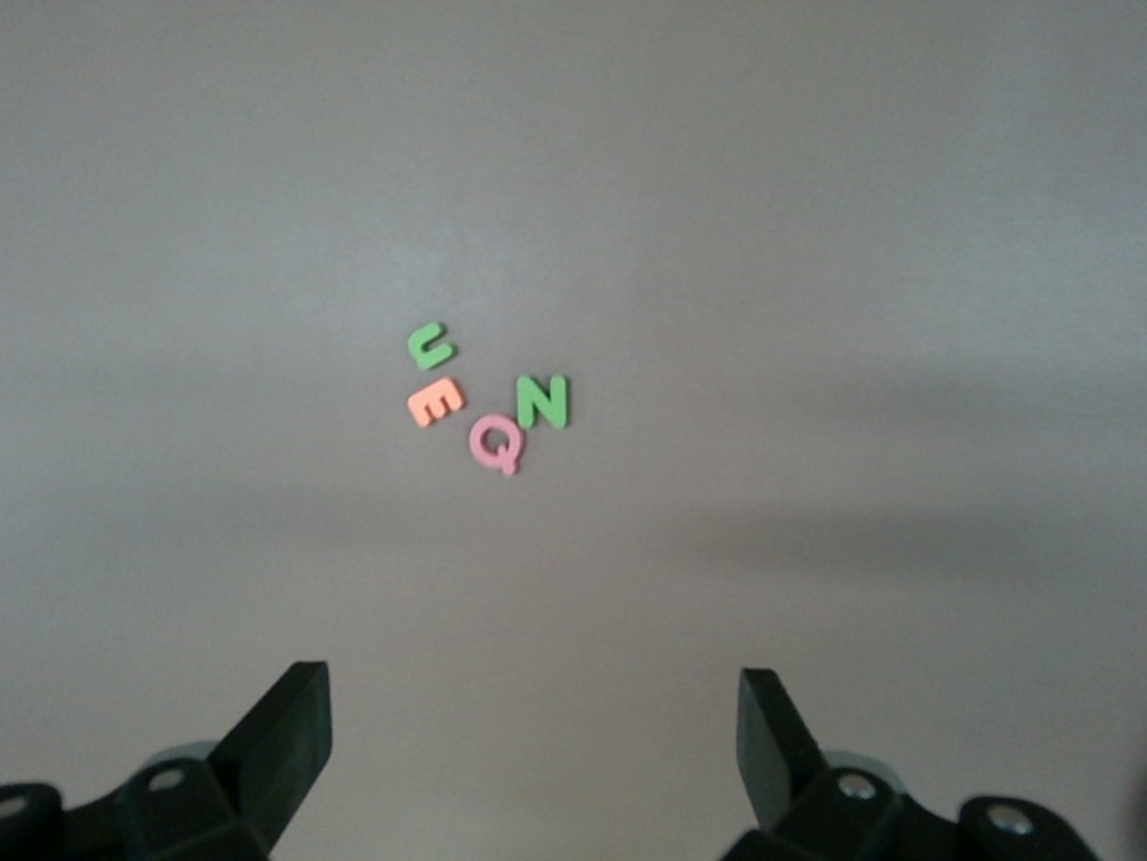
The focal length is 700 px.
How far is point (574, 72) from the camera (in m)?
0.396
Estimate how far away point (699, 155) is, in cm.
39.5
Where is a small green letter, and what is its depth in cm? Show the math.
Position in the image: (534, 402)
Opposite edges: (517, 401), (567, 401)
Size in the image = 567 - 517 = 50 px
Physical size ≈ 3.1 cm
Distance from the camera = focal length * physical size / size in the image = 700 * 3.1 / 50 = 43.4 cm
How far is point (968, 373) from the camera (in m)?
0.394
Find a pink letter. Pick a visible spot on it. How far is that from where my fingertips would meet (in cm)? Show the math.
Where the fingertips would meet: pixel (535, 701), depth ≈ 16.4 cm
Pink letter: pixel (504, 458), depth ≈ 43.0 cm
Forward = object depth - fingertip depth = 43.0 - 16.4 = 26.6 cm
Right of the fingertips ≈ -3.6 cm
Down from the fingertips ≈ -5.0 cm
Total distance = sqrt(forward^2 + right^2 + down^2) = sqrt(26.6^2 + (-3.6)^2 + (-5.0)^2) = 27.3 cm
